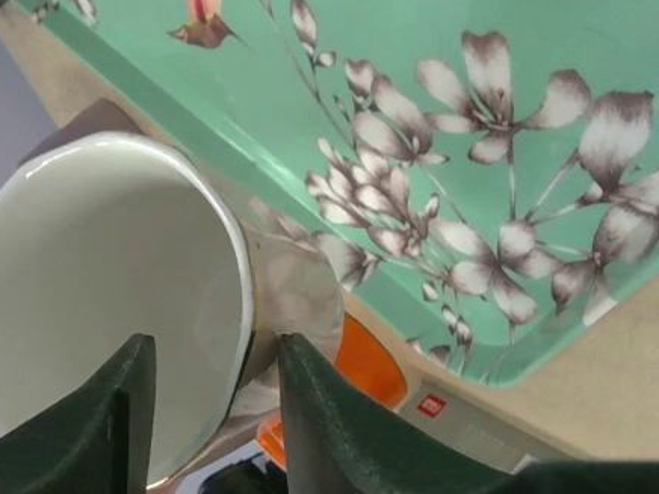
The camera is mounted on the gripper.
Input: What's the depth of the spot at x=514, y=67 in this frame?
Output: From the viewpoint of this photo, the spot at x=514, y=67 is 21 cm away.
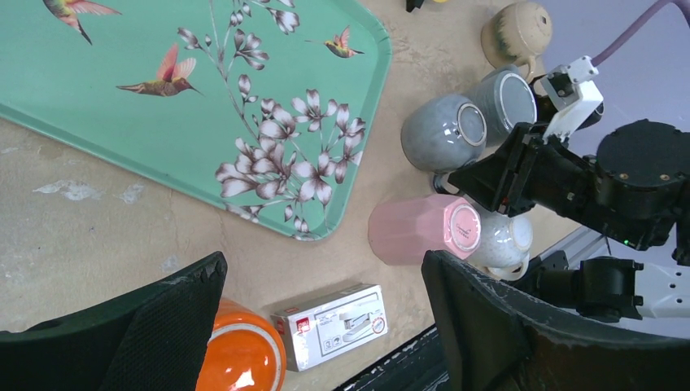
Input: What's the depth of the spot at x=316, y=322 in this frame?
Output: From the viewpoint of this photo, the spot at x=316, y=322 is 33 cm away.
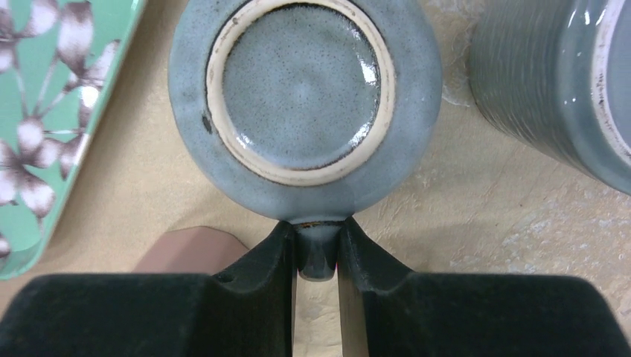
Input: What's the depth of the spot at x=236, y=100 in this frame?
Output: From the viewpoint of this photo, the spot at x=236, y=100 is 9 cm away.
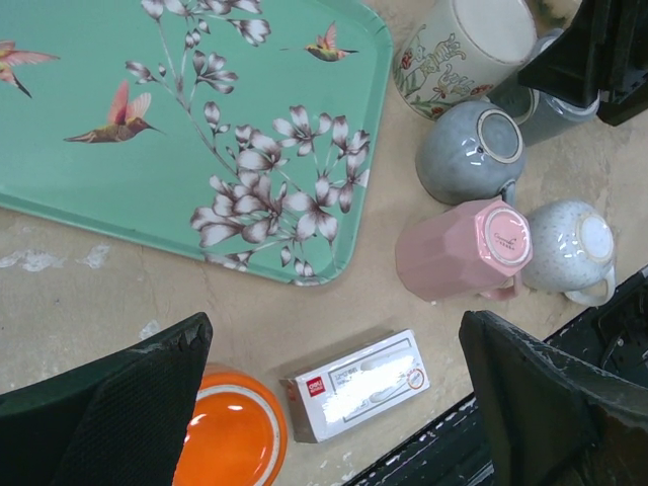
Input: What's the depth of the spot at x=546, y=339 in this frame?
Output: From the viewpoint of this photo, the spot at x=546, y=339 is 47 cm away.
